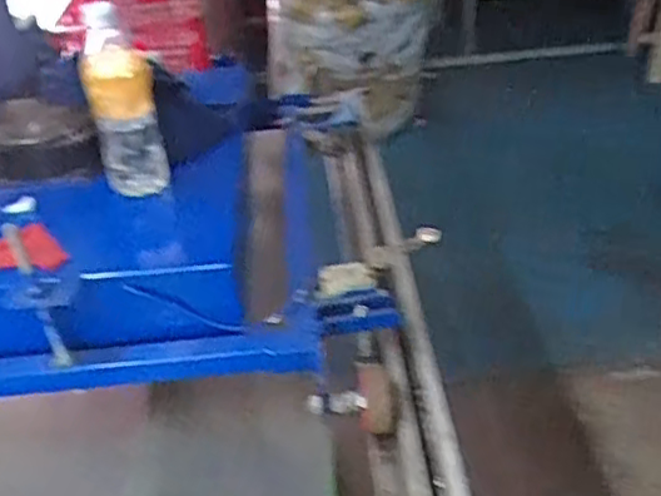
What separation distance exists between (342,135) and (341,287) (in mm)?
436

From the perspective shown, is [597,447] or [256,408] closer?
[256,408]

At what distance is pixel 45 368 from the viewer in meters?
0.768

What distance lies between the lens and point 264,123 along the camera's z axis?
1.172 metres

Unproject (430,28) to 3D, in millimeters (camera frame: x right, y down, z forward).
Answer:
(360, -793, 2702)

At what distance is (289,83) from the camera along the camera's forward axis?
270.9 centimetres

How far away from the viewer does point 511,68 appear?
263.2 cm

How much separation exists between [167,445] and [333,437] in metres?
0.165

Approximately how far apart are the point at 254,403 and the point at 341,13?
163.4 centimetres

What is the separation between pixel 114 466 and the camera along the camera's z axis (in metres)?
0.733

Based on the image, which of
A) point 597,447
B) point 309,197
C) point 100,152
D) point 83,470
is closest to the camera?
point 83,470

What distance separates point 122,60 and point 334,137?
1.523 ft

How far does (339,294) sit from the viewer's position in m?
0.805

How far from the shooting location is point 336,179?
1.142 meters

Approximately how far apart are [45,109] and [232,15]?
70.40 inches

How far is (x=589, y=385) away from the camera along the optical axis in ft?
5.457

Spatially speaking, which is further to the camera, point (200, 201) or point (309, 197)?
point (309, 197)

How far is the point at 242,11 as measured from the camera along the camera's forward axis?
2575 mm

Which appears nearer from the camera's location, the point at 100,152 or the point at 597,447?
the point at 100,152

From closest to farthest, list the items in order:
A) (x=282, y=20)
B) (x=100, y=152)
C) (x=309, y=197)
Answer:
(x=100, y=152) < (x=309, y=197) < (x=282, y=20)

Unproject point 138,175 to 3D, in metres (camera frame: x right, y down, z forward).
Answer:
(-0.218, -0.082, 0.855)

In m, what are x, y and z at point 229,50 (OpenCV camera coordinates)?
(-0.374, -0.731, 2.788)

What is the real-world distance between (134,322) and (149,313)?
0.69 inches
